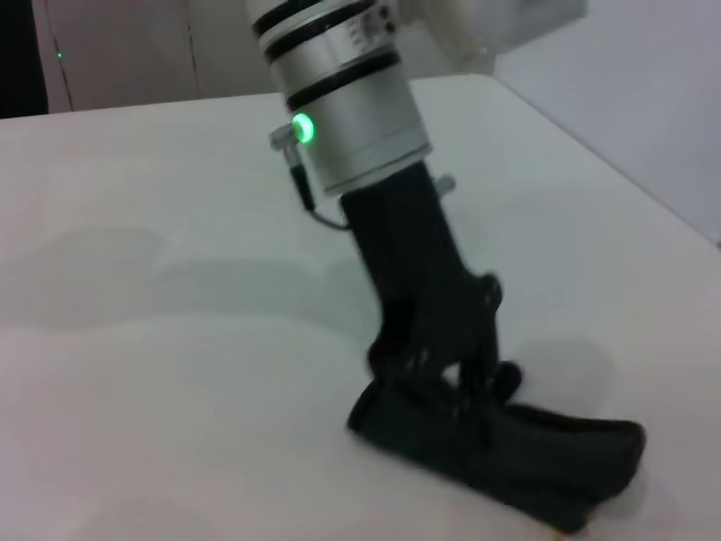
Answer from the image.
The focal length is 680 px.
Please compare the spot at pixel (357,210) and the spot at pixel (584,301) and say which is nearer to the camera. the spot at pixel (357,210)
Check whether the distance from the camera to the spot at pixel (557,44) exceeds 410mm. yes
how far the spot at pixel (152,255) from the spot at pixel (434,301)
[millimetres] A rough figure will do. about 272mm
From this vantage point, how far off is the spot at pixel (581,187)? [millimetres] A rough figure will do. about 619mm
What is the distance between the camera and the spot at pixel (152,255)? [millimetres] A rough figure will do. about 514mm
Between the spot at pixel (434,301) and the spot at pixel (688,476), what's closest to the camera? the spot at pixel (434,301)
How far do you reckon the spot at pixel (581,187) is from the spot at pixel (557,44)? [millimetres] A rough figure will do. about 174mm
